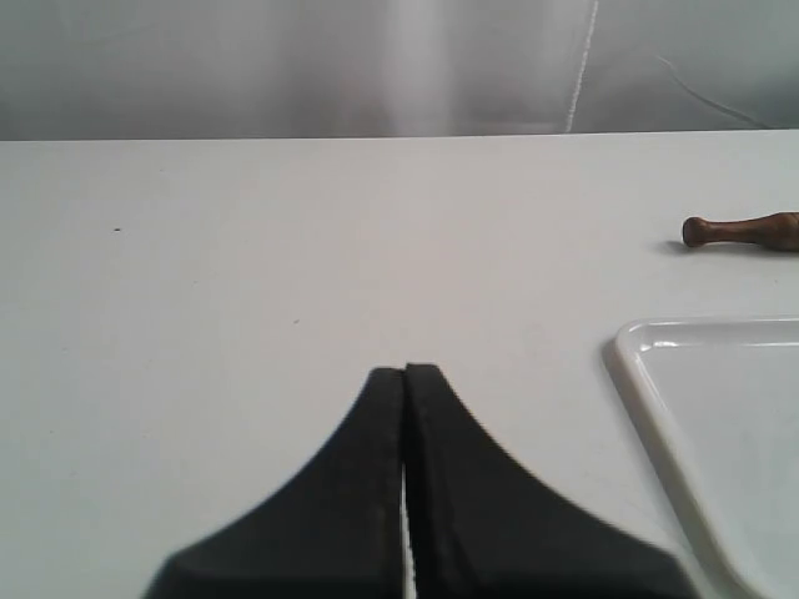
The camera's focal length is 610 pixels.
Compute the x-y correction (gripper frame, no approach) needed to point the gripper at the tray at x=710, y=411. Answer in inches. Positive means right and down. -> 6.8, 4.8
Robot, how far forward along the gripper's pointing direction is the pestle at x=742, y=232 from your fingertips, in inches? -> 13.6
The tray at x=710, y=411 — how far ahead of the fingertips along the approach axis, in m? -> 0.194
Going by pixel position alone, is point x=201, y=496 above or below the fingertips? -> below
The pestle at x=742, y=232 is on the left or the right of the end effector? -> right
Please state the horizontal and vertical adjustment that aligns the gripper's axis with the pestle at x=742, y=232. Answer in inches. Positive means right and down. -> 10.1, 2.5
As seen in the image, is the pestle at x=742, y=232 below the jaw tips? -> no
